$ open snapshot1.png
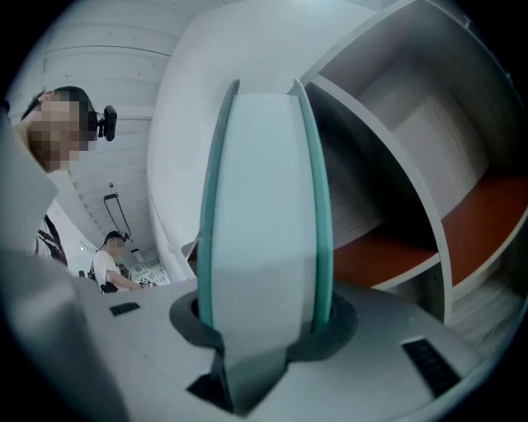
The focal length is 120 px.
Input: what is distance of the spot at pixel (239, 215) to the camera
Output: 6.2 cm.
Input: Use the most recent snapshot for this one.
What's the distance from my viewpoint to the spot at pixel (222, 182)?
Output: 6.5 cm.
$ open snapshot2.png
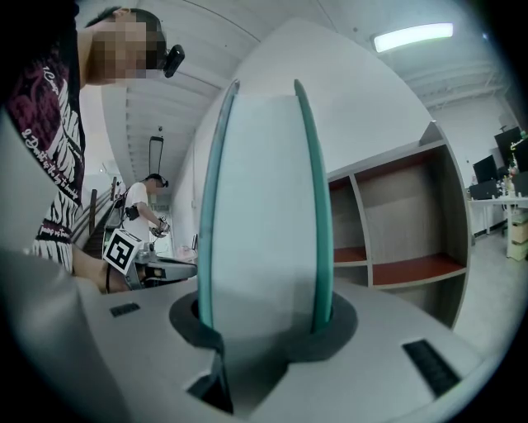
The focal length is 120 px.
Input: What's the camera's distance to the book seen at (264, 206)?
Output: 6.7 cm.
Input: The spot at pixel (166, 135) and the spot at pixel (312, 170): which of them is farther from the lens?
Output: The spot at pixel (166, 135).
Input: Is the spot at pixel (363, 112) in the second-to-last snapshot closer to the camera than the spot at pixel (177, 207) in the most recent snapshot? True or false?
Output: True.
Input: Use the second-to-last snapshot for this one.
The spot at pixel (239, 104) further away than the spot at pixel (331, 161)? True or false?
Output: False.
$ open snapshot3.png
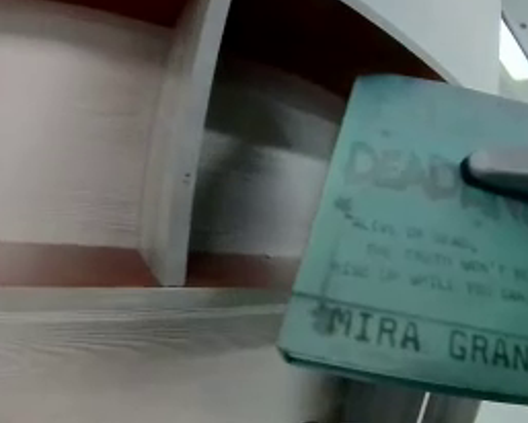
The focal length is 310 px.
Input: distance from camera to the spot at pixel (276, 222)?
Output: 34.1 cm.
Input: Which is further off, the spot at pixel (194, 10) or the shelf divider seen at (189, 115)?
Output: The spot at pixel (194, 10).
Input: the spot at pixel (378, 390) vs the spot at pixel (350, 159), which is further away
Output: The spot at pixel (378, 390).
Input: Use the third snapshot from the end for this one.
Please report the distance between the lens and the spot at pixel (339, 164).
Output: 19.7 cm.
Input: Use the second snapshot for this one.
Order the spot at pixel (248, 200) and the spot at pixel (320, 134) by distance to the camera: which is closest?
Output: The spot at pixel (248, 200).
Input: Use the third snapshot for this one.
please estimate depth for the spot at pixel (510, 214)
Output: 15.0 cm.
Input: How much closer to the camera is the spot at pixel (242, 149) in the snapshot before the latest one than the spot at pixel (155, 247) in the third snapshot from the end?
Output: 299.6 cm.
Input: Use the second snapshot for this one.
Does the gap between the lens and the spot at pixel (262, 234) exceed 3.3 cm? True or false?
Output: True.
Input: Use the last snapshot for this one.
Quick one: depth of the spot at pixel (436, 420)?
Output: 48.3 cm.
